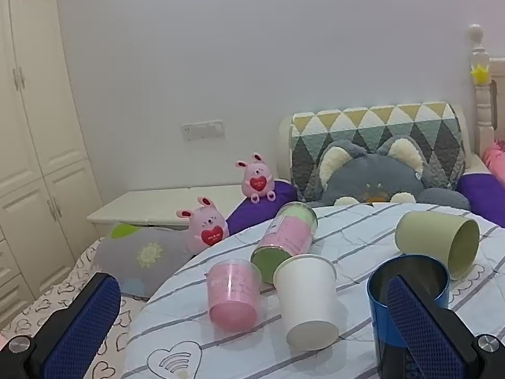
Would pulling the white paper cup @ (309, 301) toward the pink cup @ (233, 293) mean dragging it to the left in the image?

Yes.

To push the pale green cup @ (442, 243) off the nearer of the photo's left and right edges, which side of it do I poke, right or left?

Left.

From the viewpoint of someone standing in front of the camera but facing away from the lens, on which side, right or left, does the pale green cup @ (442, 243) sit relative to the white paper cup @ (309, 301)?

Right.

